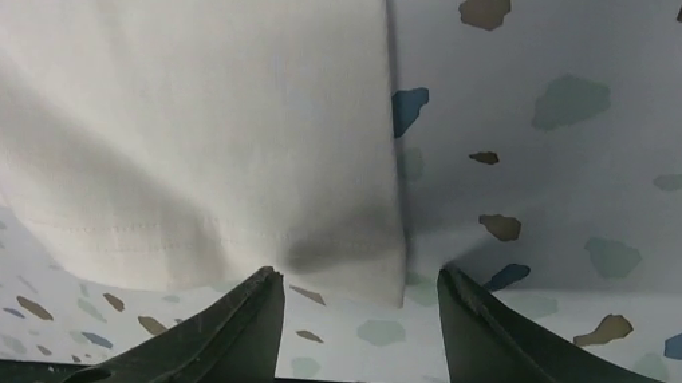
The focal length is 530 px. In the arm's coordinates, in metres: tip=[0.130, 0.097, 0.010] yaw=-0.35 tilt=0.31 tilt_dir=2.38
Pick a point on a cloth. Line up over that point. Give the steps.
Cloth: at (158, 62)
Spot straight below the gripper: (365, 263)
Gap right in the image ≈ -0.049 m
Gap up in the image ≈ 0.058 m
Image right, in the arm's axes = (cos(yaw), sin(yaw)) = (cos(-0.35), sin(-0.35)) = (0.939, -0.343)
Image up, in the arm's axes = (-sin(yaw), cos(yaw)) = (0.343, 0.939)
Move = gap right × image right + gap up × image up = -0.049 × (0.939, -0.343) + 0.058 × (0.343, 0.939) = (-0.026, 0.071) m
Target = tip + move = (0.130, 0.097) + (-0.026, 0.071) = (0.104, 0.168) m
Distance to move = √((-0.026)² + 0.071²) = 0.076 m
Lined up before moving (within 0.02 m)? 0.076 ≥ 0.02, so no
